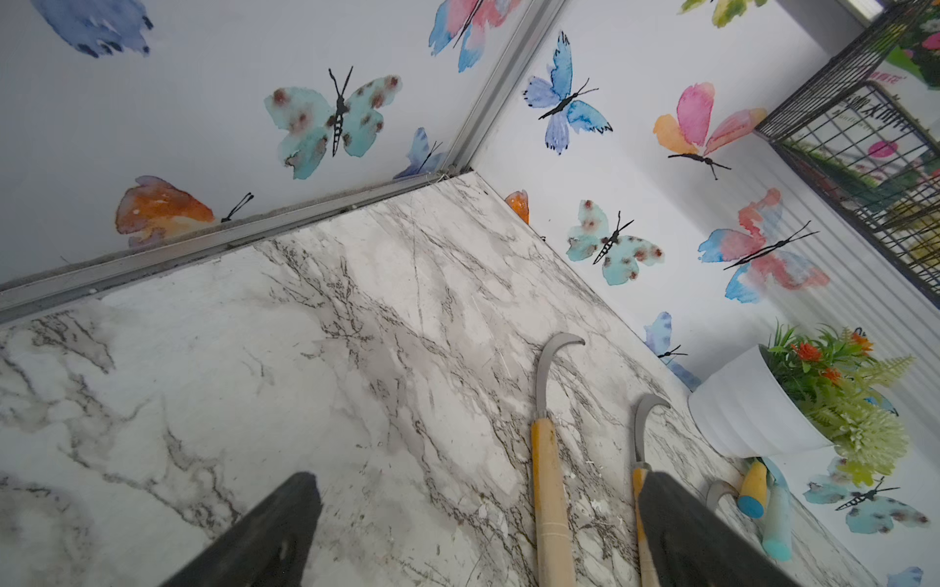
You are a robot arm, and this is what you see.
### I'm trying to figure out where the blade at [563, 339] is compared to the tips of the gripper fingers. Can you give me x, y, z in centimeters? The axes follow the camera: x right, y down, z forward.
(10.7, -0.5, 30.3)

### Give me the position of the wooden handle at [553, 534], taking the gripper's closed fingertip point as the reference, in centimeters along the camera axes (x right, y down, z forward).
(5.4, 10.1, 13.0)

